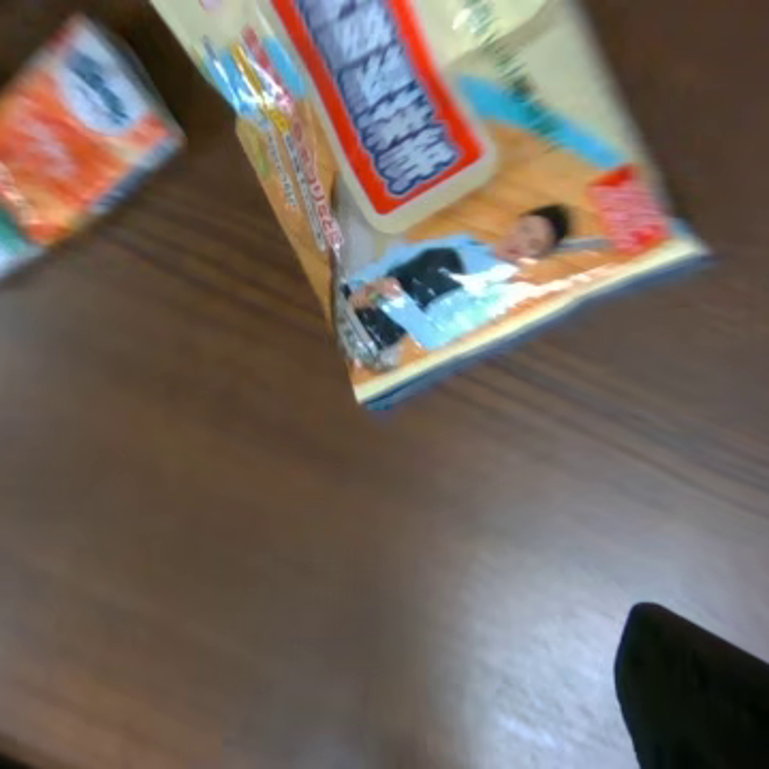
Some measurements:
need to line up on the packet at <453, 169>, how much each way
(Unit: inches) Tell me briefly. Answer: Approximately 2.3 inches to the right and 1.5 inches up.
Estimate the sideways and vertical offset of the orange snack bag at <73, 131> from the gripper's line of sight. (Unit: inches) Tell me briefly. Answer: It needs 3.3 inches to the left and 1.9 inches up.
